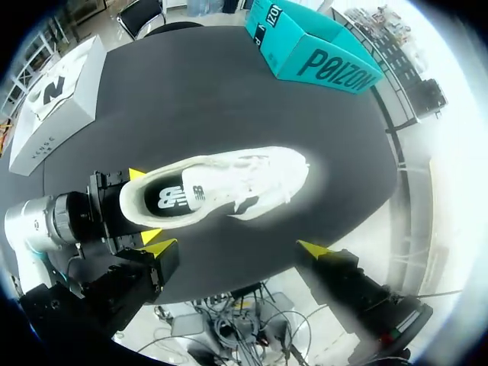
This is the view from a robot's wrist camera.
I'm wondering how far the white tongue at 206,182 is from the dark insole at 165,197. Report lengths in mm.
79 millimetres.

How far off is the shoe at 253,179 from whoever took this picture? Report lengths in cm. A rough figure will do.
20 centimetres.

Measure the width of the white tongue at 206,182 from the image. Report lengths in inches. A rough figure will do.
2 inches.

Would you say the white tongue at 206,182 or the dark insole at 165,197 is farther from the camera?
The dark insole.

